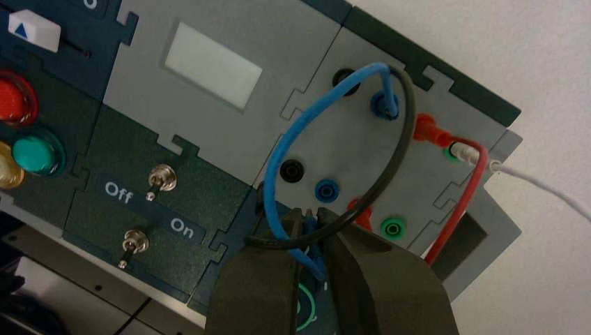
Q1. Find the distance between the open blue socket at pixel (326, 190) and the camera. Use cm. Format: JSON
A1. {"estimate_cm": 17.3}

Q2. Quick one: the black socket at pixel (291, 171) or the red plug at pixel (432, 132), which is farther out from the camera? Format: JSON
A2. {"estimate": "black socket"}

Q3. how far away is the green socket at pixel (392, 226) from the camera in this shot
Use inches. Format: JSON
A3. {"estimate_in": 6.9}

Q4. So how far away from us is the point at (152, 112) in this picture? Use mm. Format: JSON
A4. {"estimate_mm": 170}

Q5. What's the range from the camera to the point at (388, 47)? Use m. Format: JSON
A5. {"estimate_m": 0.146}

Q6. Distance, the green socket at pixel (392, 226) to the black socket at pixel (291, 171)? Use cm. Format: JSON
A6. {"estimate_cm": 6.8}

